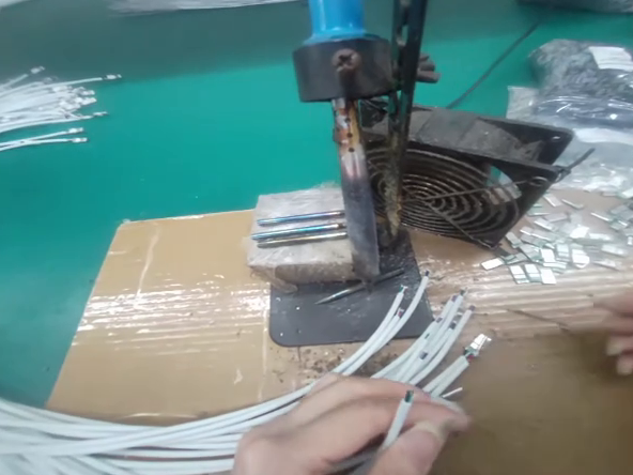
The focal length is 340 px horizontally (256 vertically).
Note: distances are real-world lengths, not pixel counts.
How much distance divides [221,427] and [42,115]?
51.2cm

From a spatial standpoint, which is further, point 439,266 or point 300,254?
point 439,266

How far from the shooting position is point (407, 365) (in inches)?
8.37

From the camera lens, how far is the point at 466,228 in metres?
0.231

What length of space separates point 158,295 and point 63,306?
0.081 metres

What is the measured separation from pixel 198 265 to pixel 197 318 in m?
0.054

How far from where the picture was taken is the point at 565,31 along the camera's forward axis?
0.382m

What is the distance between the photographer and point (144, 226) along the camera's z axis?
1.037 feet

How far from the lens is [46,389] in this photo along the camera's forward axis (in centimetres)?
25.8

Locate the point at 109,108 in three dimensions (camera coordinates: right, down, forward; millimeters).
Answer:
(-271, -226, 429)

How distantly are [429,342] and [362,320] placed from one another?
0.045m

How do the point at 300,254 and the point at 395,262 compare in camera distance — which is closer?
the point at 300,254

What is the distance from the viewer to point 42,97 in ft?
1.461

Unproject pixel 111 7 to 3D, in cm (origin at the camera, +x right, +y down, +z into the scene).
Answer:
(-37.7, -55.7, 56.3)

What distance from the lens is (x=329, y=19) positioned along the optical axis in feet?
0.304

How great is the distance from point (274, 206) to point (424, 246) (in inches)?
4.73

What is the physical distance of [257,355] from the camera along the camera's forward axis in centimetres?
24.3

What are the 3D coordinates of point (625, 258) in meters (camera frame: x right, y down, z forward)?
(0.213, 0.019, 0.229)

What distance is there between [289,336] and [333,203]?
0.123 meters

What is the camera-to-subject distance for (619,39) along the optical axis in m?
0.348
